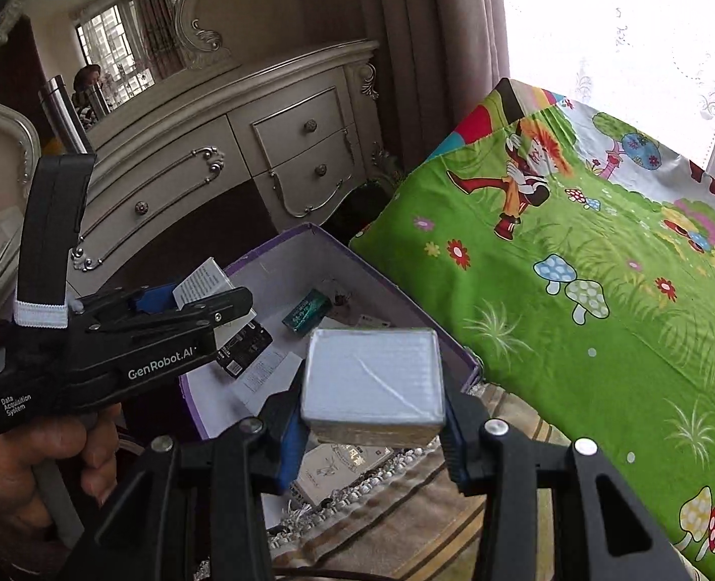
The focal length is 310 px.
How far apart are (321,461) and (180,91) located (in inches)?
37.95

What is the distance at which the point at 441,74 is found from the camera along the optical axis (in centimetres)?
53.0

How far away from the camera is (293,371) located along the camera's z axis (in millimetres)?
331

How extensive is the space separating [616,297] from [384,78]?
2.117 feet

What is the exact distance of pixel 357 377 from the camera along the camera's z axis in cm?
9.0

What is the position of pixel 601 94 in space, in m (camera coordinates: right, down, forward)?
(0.543, -0.444, 0.427)

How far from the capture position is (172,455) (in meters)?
0.062

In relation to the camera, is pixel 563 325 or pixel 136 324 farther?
pixel 563 325

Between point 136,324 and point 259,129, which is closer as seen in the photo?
point 136,324

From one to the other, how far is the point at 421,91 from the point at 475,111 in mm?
289

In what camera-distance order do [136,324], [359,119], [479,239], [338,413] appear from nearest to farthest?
1. [338,413]
2. [136,324]
3. [479,239]
4. [359,119]

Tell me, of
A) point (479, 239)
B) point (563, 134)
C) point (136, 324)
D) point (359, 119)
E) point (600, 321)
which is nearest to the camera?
point (136, 324)

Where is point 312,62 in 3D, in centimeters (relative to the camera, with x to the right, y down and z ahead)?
(-9.2, -43.2, 47.0)

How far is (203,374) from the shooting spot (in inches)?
14.69

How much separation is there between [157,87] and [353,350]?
0.970 metres

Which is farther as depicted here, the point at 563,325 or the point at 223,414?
the point at 223,414

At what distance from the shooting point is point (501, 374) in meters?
0.244

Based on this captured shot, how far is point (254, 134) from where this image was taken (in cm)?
51.7

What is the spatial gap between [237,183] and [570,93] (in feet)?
2.565

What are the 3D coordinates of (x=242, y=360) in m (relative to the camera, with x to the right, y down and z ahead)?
(-0.162, 0.099, 0.409)

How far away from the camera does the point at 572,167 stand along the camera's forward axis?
410 millimetres

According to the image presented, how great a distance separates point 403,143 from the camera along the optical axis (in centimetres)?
70.7

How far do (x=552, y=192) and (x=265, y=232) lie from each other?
58.7cm
